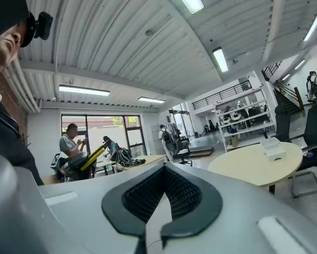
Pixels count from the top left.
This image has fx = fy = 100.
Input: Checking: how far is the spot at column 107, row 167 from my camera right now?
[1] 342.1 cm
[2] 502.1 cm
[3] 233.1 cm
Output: 1
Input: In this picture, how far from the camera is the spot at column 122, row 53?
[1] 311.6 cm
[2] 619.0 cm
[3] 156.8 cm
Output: 3
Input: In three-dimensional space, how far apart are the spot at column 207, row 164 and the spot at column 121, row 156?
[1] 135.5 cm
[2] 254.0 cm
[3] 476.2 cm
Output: 2
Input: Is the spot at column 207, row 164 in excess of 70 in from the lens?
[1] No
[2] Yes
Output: 2
